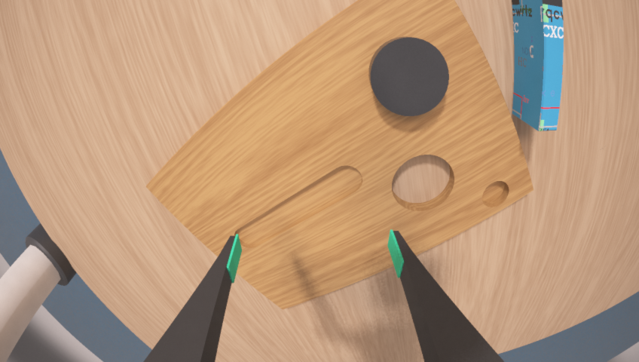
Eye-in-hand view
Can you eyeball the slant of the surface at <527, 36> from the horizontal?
Roughly 90°

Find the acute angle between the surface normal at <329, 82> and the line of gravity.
Roughly 0°

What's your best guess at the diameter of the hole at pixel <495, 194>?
Roughly 0.8in

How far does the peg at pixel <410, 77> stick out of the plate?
Roughly 0.4in

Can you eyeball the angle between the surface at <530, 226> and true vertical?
Roughly 90°

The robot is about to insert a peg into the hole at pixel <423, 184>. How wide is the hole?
Roughly 1.5in

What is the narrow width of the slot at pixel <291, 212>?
Roughly 0.7in

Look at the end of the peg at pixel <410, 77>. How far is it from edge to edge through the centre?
Roughly 1.4in

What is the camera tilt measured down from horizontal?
Roughly 59°

